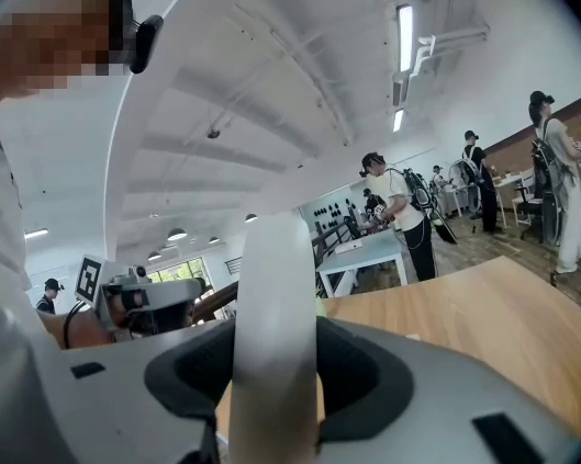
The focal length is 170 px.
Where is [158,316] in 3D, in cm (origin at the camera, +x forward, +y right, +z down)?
(16.8, -17.7, 11.4)

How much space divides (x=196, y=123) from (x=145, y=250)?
5770 mm

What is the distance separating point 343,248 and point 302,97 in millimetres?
3031

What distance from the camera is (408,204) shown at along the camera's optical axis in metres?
1.400

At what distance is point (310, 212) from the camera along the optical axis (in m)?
7.125

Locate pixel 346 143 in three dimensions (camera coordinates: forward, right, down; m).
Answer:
(5.242, 1.938, -3.041)

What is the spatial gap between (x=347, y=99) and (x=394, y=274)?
3675 millimetres

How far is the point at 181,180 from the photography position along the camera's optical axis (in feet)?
13.555

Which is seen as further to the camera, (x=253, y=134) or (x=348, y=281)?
(x=253, y=134)

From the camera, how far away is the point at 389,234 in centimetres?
188.5

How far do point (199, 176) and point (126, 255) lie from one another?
4.486 meters

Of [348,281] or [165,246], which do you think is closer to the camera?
[348,281]

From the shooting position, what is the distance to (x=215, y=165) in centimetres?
426.4

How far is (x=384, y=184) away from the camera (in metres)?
1.526

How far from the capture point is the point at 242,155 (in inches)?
176.90

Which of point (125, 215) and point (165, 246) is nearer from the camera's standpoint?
point (125, 215)

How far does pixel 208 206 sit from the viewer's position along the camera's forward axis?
6144 millimetres

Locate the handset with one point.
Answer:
(274, 344)
